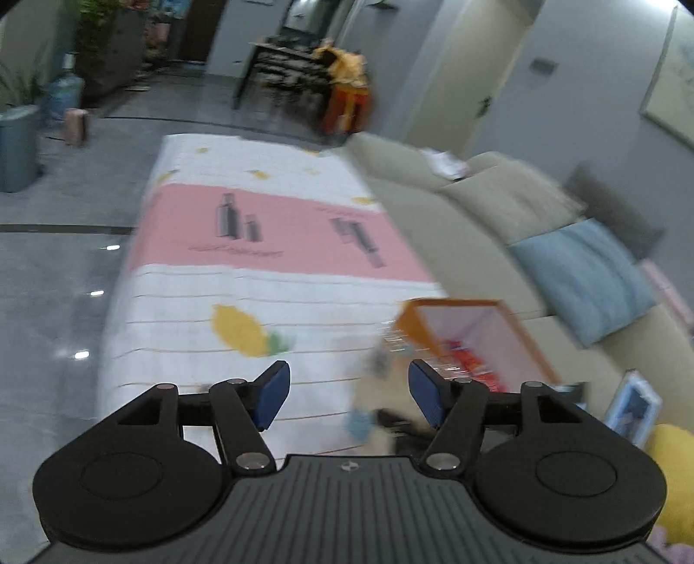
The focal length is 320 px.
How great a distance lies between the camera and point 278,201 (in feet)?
2.370

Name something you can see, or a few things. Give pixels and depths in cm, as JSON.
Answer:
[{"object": "pink-and-white checked tablecloth", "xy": [208, 295], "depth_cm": 44.3}]

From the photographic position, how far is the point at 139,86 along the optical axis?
2588 mm

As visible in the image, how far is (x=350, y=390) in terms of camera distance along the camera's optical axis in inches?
16.38

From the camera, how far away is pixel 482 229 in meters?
1.080

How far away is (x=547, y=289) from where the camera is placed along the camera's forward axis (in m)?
0.847

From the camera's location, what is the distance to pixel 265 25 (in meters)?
3.422

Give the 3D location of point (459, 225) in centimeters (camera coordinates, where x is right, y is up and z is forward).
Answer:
(37.8, 22.6, 103.8)

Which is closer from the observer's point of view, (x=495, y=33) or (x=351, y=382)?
(x=351, y=382)

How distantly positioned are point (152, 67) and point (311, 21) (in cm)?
248.6

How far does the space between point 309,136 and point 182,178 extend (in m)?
2.353

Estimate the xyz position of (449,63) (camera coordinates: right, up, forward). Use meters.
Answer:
(0.876, 1.986, 2.205)

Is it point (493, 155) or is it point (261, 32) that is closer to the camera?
point (493, 155)

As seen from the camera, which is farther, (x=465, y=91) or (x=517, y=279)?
(x=465, y=91)

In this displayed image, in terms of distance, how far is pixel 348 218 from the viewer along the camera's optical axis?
778 millimetres

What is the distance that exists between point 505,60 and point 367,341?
3.198 m

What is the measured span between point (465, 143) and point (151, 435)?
3.273m

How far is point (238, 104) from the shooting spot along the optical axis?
285.6 cm
